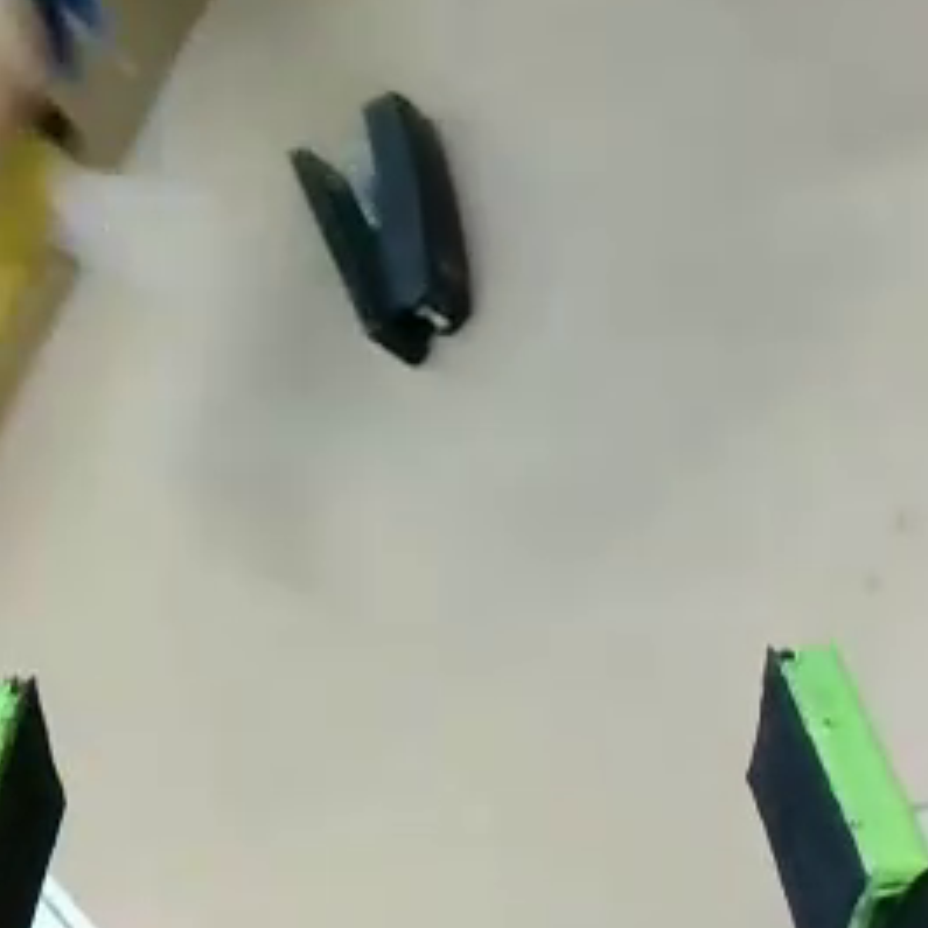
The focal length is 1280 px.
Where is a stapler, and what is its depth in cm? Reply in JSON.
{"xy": [390, 222], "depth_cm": 50.7}
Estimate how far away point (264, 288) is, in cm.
59.0
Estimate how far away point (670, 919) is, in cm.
35.0
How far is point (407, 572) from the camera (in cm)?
46.9
